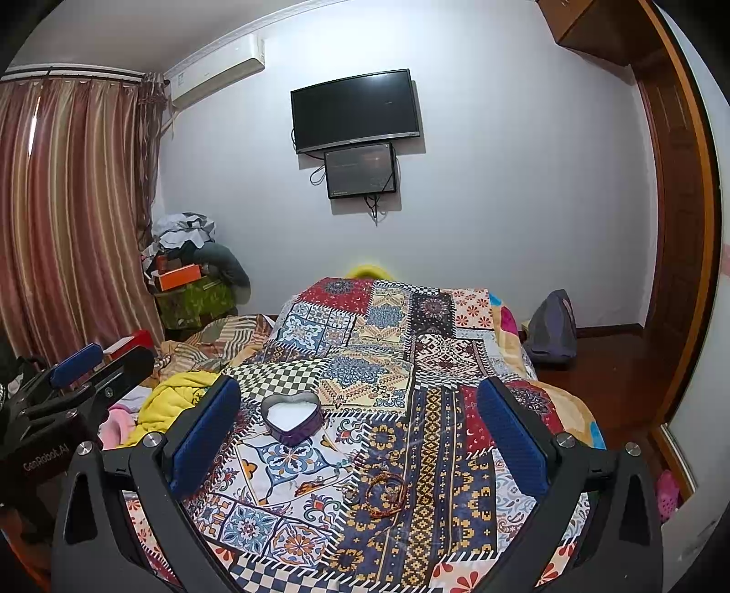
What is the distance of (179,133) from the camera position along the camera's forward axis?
5.464ft

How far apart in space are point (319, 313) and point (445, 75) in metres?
1.509

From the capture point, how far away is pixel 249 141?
158.3 cm

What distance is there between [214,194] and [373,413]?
196.6 cm

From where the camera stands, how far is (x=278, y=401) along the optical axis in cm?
45.5

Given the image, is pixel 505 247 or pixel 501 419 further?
pixel 505 247

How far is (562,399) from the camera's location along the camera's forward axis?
36.9 centimetres

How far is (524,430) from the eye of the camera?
0.074m

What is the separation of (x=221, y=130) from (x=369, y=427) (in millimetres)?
2111

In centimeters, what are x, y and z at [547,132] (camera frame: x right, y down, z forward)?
(111.7, -98.6, 113.3)

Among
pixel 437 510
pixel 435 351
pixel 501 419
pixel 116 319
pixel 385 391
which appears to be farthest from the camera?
pixel 116 319

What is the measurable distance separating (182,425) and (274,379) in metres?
0.483

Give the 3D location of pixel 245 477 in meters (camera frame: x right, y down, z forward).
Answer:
(-0.151, 0.240, 0.308)

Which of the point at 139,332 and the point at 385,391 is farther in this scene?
the point at 139,332

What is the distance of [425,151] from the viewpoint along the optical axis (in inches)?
54.35

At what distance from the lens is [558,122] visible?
3.549ft

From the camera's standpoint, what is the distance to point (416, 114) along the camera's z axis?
1.263 m

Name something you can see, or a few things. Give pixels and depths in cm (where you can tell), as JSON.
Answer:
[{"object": "dark bag", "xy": [552, 329], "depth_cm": 127.8}, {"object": "quilt", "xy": [411, 365]}]
